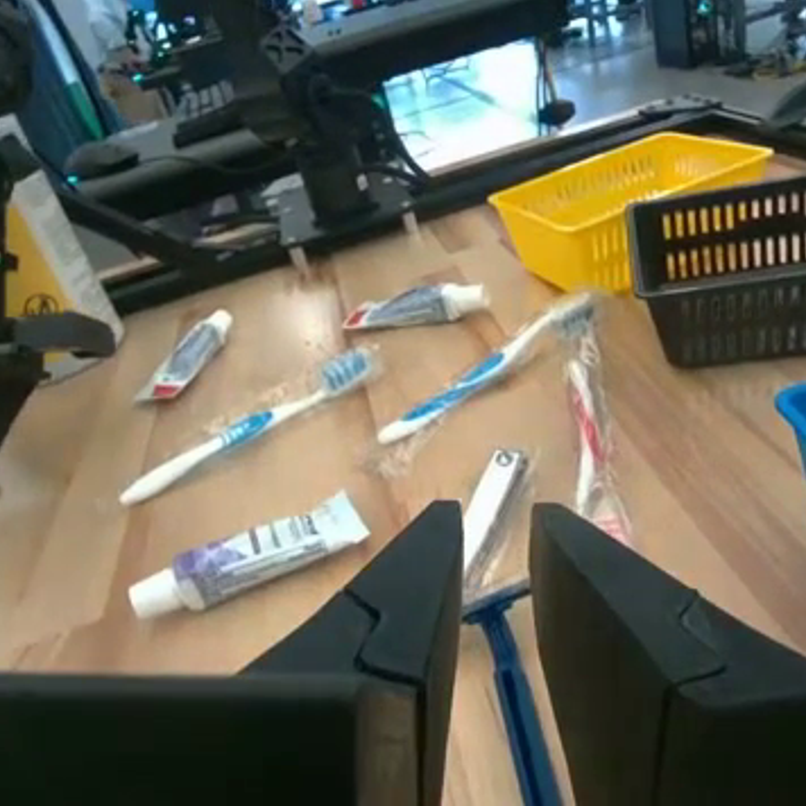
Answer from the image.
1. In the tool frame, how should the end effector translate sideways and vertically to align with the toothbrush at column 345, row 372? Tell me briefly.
The gripper should go 0.066 meters left and 0.080 meters down.
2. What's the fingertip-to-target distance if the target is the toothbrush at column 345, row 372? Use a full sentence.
The separation between the fingertips and the toothbrush at column 345, row 372 measures 0.335 meters.
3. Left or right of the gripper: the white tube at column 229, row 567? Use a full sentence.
The white tube at column 229, row 567 is positioned to the gripper's left.
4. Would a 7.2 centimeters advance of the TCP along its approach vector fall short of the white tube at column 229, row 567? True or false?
true
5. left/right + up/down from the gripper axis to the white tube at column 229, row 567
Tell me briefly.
It's 0.097 meters left and 0.115 meters down.
